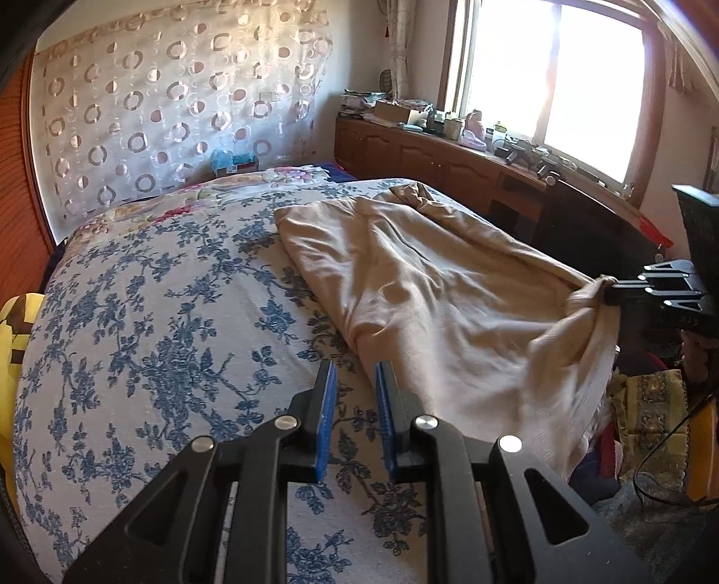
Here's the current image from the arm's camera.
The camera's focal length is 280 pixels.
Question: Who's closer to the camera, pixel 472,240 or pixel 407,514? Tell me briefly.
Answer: Looking at pixel 472,240 and pixel 407,514, what sits nearer the lens is pixel 407,514.

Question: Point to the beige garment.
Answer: 427,279

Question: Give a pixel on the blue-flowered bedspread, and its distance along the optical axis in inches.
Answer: 157,315, 8.0 inches

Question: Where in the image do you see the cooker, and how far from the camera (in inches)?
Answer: I can't answer that: there isn't a cooker in the photo.

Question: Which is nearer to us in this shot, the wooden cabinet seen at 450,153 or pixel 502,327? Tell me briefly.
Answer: For the wooden cabinet seen at 450,153 versus pixel 502,327, closer to the camera is pixel 502,327.

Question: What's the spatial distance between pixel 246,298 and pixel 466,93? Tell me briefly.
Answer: A string stretched from pixel 246,298 to pixel 466,93 would measure 85.1 inches.

